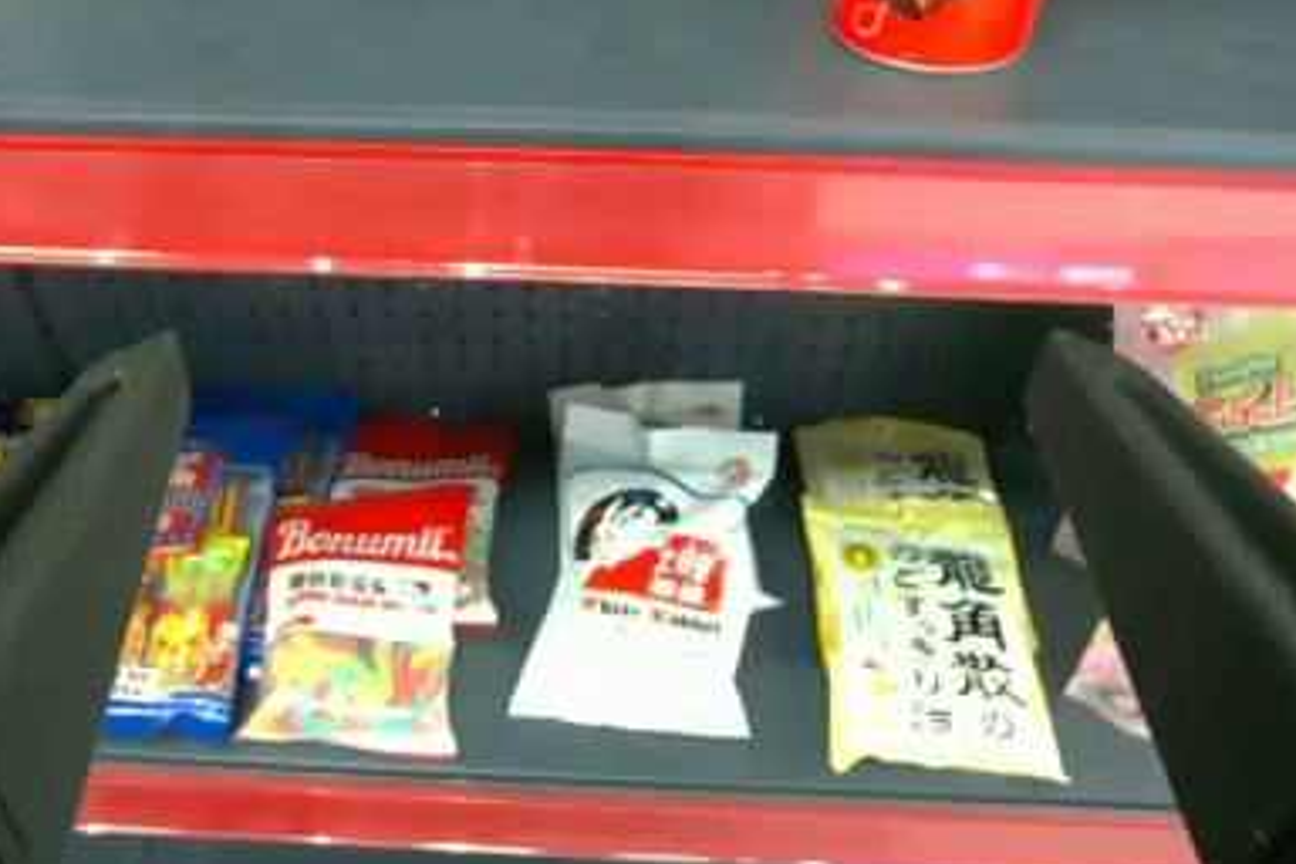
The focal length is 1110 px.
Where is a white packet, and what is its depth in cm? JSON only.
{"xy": [636, 649], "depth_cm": 64.8}
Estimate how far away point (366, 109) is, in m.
0.333
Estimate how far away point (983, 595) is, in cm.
69.9
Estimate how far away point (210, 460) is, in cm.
75.8
